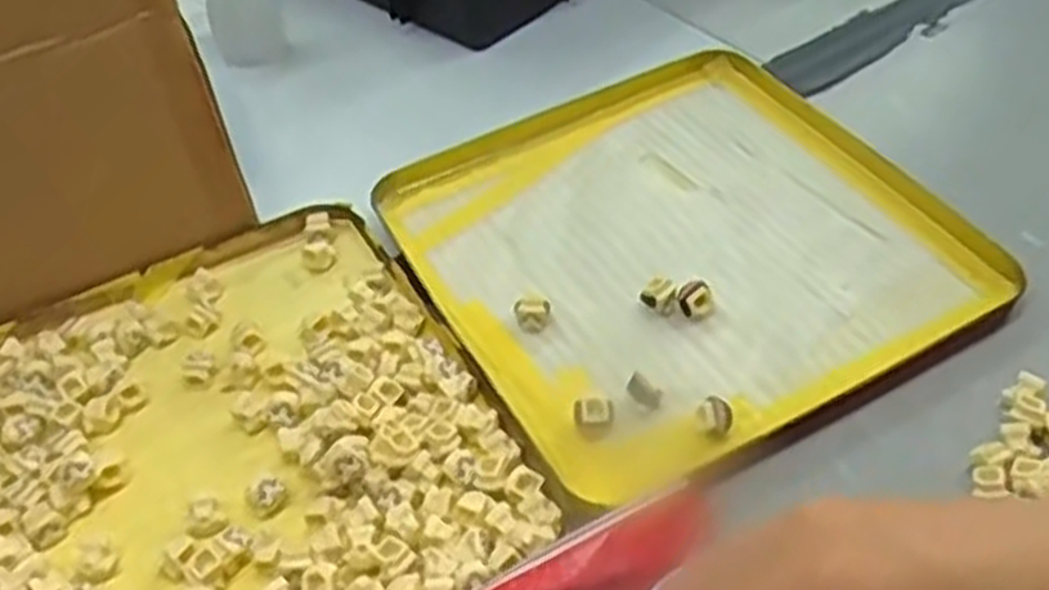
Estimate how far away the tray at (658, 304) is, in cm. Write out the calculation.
Edge pixels: (500, 399), (918, 180)
Physical size ≈ 23.7 cm
Size in the image = √((918 − 500)² + (399 − 180)²) = 472 px
Focal length ≈ 1020 px
Distance = focal length × physical size ÷ size in the image = 1020 × 23.7 ÷ 472 = 51.2 cm
